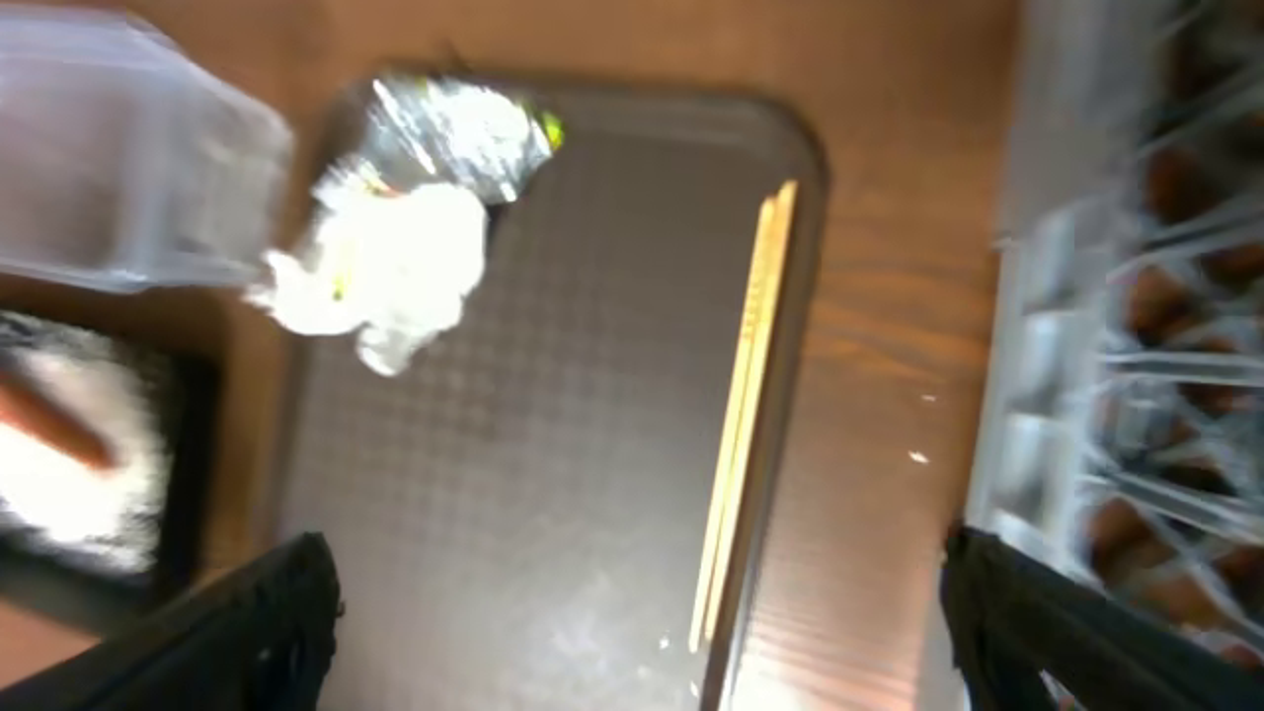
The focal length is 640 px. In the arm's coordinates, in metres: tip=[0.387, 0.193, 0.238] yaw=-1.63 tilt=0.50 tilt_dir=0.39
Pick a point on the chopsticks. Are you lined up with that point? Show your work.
Chopsticks: at (747, 413)
Where the gripper would land: (737, 428)
Offset right in the image ≈ 0.005 m
Offset up in the image ≈ 0.007 m
Image right, in the arm's axes = (cos(yaw), sin(yaw)) = (cos(-1.63), sin(-1.63)) = (-0.059, -0.998)
Image up, in the arm's axes = (-sin(yaw), cos(yaw)) = (0.998, -0.059)
Move = offset right × image right + offset up × image up = 0.005 × (-0.059, -0.998) + 0.007 × (0.998, -0.059) = (0.007, -0.005) m
New position = tip + move = (0.387, 0.193) + (0.007, -0.005) = (0.394, 0.188) m
Length of the move = √(0.007² + (-0.005)²) = 0.009 m
Lined up (within 0.02 m)? 0.009 < 0.02, so yes
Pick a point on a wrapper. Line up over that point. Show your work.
Wrapper: at (455, 129)
Where the gripper would land: (737, 428)
Offset right in the image ≈ -0.149 m
Offset up in the image ≈ 0.158 m
Image right, in the arm's axes = (cos(yaw), sin(yaw)) = (cos(-1.63), sin(-1.63)) = (-0.059, -0.998)
Image up, in the arm's axes = (-sin(yaw), cos(yaw)) = (0.998, -0.059)
Move = offset right × image right + offset up × image up = -0.149 × (-0.059, -0.998) + 0.158 × (0.998, -0.059) = (0.166, 0.139) m
New position = tip + move = (0.387, 0.193) + (0.166, 0.139) = (0.553, 0.332) m
Length of the move = √(0.166² + 0.139²) = 0.217 m
Lined up before the move (within 0.02 m)? 0.217 ≥ 0.02, so no
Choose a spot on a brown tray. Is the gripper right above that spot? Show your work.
Brown tray: at (534, 455)
Where the gripper would land: (737, 428)
Offset right in the image ≈ -0.112 m
Offset up in the image ≈ -0.019 m
Image right, in the arm's axes = (cos(yaw), sin(yaw)) = (cos(-1.63), sin(-1.63)) = (-0.059, -0.998)
Image up, in the arm's axes = (-sin(yaw), cos(yaw)) = (0.998, -0.059)
Move = offset right × image right + offset up × image up = -0.112 × (-0.059, -0.998) + (-0.019) × (0.998, -0.059) = (-0.012, 0.113) m
New position = tip + move = (0.387, 0.193) + (-0.012, 0.113) = (0.375, 0.306) m
Length of the move = √((-0.012)² + 0.113²) = 0.114 m
Lined up (within 0.02 m)? 0.114 ≥ 0.02, so no
